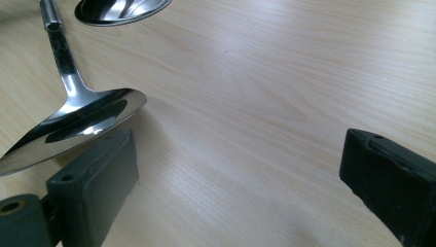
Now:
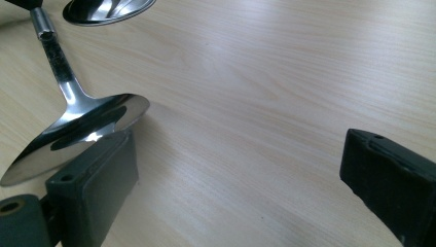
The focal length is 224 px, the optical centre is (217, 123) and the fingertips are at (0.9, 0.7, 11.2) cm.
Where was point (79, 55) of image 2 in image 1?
[89, 58]
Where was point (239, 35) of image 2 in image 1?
[257, 41]
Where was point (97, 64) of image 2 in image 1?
[107, 69]
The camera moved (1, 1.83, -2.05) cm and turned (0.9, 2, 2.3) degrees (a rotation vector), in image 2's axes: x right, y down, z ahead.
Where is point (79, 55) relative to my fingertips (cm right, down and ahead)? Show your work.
Match in image 1: (89, 58)
Lens distortion: small
With the camera's turn undone = (89, 58) rotated by (-0.9, -2, -2.3) degrees = (76, 66)
Shift in y = 66 - 55 = 11 px
Pixels from centre = 66 - 123 = -57 px
Depth = (focal length * move down - pixels from centre * move ahead) / shift = (224 * 1.83 - (-57) * (-2.05)) / 11 = (409.92 - 116.85) / 11 = 293.07 / 11 = 26.6 cm
Right of the camera ~ -16.5 cm
Down from the camera ~ -8.2 cm
From the fingertips = (right, down, depth) - fingertips = (-16.5, -8.2, 26.6) - (0.9, 0.7, 11.2) = (-17.4, -8.9, 15.4) cm
Between the fingers? no
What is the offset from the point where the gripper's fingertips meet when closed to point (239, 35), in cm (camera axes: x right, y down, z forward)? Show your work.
Match in image 1: (257, 41)
Lens distortion: small
With the camera's turn undone = (257, 41) rotated by (-0.9, -2, -2.3) degrees = (246, 44)
Shift in y = 44 - 35 = 9 px, too small to triangulate
Estimated depth ~ 26.4 cm
Right of the camera = (x - centre x) * depth / focal length = (239 - 217) * 26.4 / 224 = 2.6 cm
Down from the camera = (y - centre y) * depth / focal length = (35 - 123) * 26.4 / 224 = -10.4 cm
From the fingertips = (right, down, depth) - fingertips = (2.6, -10.4, 26.4) - (0.9, 0.7, 11.2) = (1.7, -11.1, 15.2) cm
Between the fingers? no
